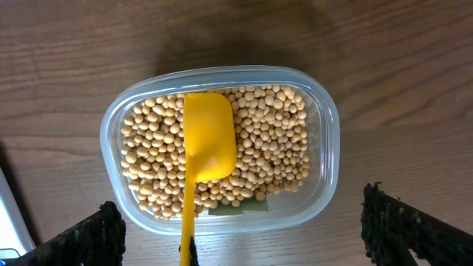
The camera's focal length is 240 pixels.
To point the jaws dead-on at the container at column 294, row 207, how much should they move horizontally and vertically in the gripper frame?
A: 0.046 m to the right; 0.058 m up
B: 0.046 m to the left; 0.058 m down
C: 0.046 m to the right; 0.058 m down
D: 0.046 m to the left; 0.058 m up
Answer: C: 0.046 m to the right; 0.058 m down
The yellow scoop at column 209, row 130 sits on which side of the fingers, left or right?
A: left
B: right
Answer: A: left
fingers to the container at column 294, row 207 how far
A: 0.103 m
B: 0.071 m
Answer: A: 0.103 m
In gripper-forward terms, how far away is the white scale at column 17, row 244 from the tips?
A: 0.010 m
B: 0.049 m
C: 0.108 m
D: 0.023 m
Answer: C: 0.108 m
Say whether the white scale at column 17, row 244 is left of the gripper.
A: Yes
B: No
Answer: A: Yes
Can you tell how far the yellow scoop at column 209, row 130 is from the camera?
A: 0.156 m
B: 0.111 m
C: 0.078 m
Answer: A: 0.156 m
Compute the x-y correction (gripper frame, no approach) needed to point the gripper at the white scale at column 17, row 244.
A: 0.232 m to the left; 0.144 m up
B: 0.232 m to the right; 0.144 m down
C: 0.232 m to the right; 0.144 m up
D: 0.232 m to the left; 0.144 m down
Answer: D: 0.232 m to the left; 0.144 m down
